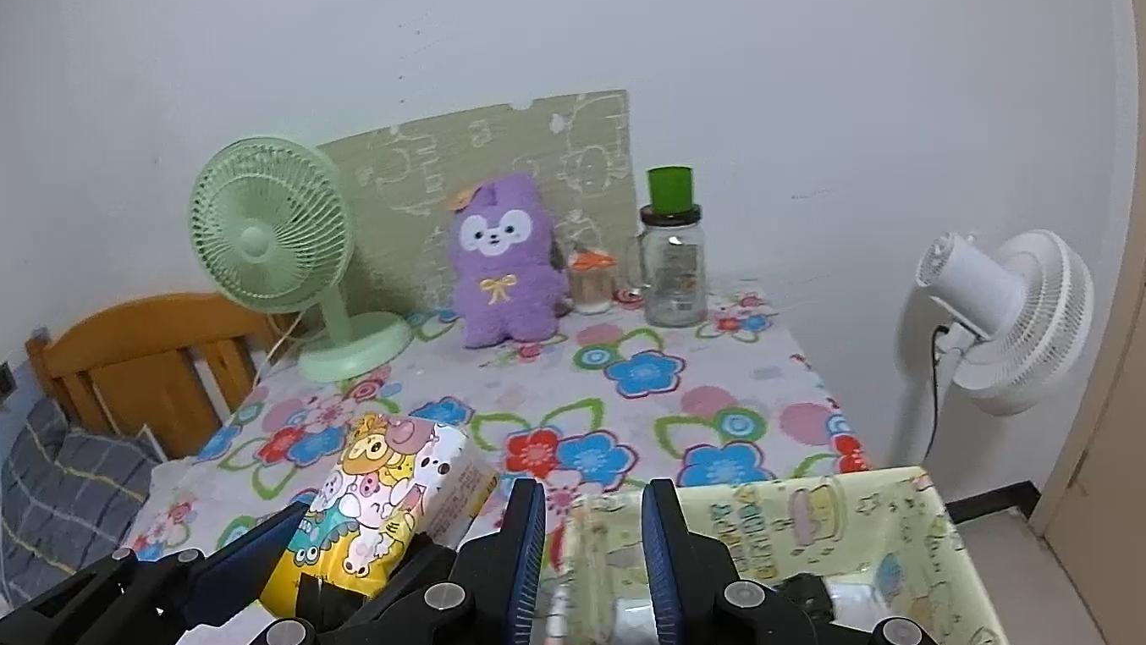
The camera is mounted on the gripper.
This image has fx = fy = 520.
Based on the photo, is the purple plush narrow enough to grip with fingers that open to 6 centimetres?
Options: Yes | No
No

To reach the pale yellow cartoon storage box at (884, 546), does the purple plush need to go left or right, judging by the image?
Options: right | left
right

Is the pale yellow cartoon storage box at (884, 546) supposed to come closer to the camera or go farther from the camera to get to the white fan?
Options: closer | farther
farther

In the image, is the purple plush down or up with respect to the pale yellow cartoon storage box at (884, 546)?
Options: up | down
up

